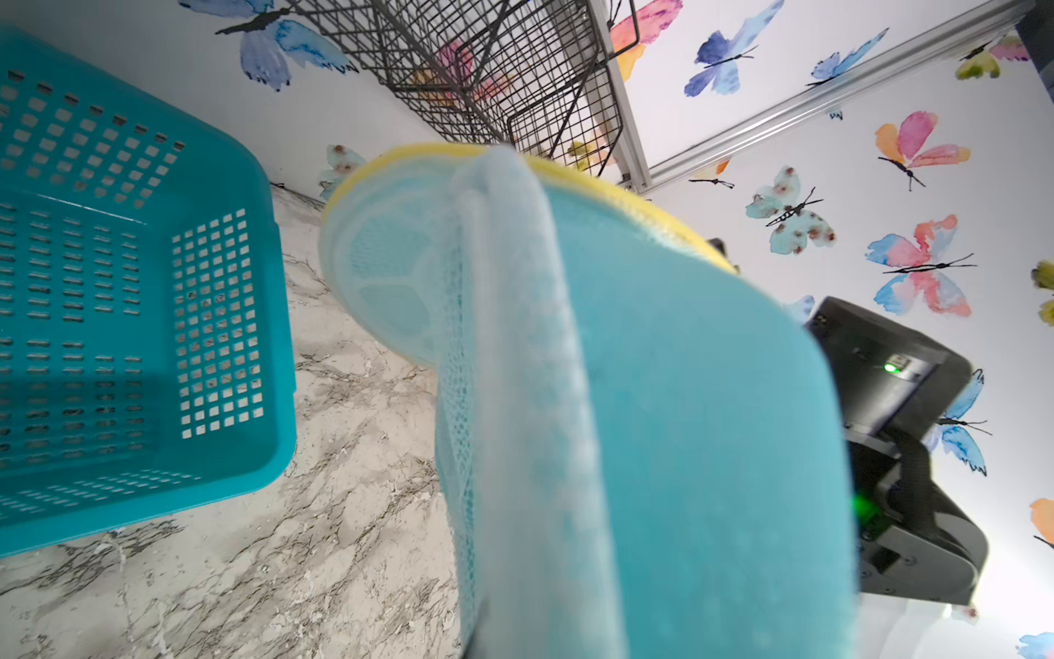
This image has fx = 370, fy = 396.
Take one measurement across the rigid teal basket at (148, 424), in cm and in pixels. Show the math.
Actual size ≈ 26.2 cm
Edge pixels: (147, 95), (147, 518)
Size in the image = 518 − 95 = 423 px
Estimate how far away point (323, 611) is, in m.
0.364
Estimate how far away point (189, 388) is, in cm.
30.2
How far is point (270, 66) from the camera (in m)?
0.339
